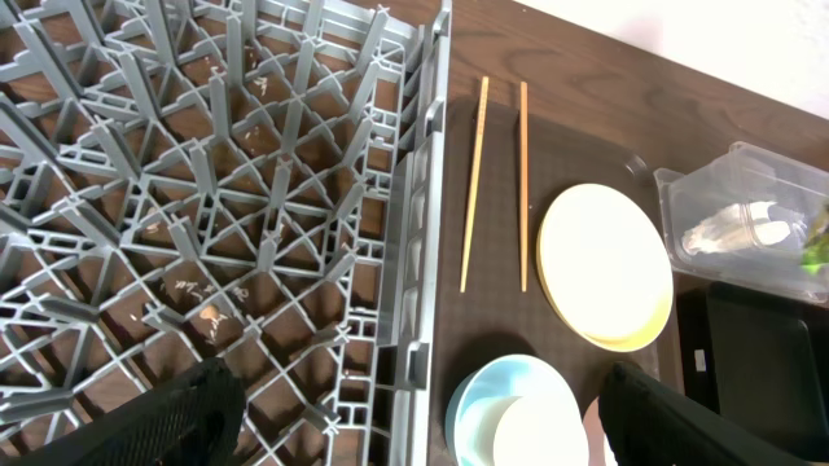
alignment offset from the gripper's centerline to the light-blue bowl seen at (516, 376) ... Right by 0.08 m, down by 0.20 m.
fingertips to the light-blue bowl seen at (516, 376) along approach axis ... 0.20 m.
